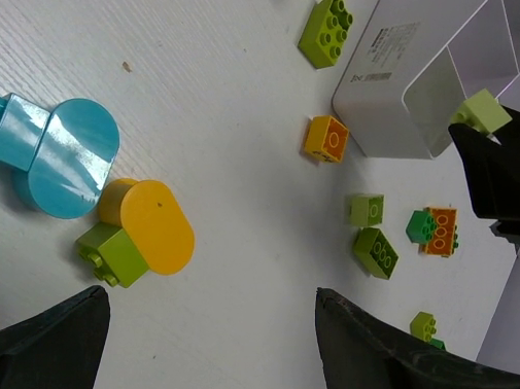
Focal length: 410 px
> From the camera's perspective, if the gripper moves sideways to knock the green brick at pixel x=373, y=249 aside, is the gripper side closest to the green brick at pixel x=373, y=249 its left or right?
right
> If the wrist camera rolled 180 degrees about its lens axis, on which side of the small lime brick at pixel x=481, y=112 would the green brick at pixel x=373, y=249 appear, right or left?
right
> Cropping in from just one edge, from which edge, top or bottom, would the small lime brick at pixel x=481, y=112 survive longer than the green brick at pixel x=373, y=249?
bottom
